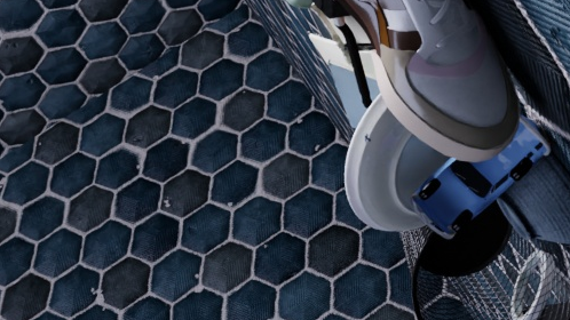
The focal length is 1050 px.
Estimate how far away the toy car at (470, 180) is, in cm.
97.1
